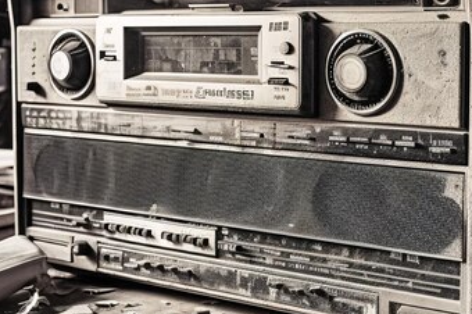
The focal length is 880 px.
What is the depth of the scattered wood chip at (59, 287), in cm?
107.9
